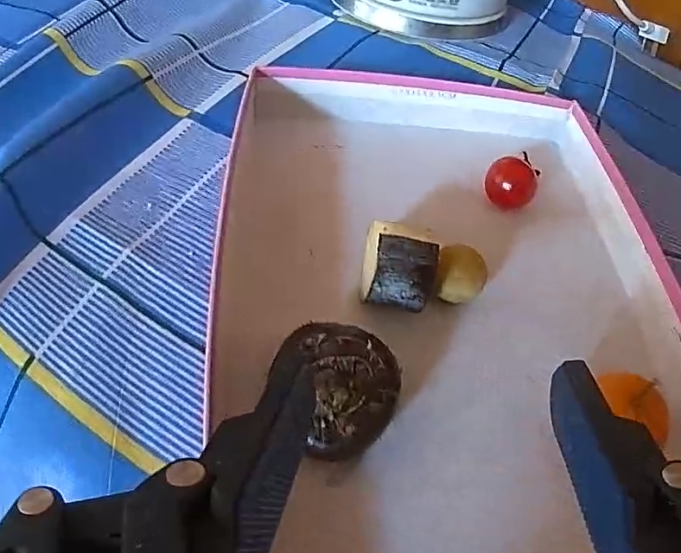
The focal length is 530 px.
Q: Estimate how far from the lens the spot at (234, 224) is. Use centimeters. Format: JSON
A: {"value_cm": 20.7}
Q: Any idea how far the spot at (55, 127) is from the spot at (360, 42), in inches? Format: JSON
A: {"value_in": 8.3}
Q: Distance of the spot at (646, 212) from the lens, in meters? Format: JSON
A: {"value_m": 0.266}
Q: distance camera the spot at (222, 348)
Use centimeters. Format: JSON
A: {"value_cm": 17.4}
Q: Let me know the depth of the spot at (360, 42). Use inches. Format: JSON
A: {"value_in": 13.4}
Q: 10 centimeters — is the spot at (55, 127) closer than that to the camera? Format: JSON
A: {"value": false}
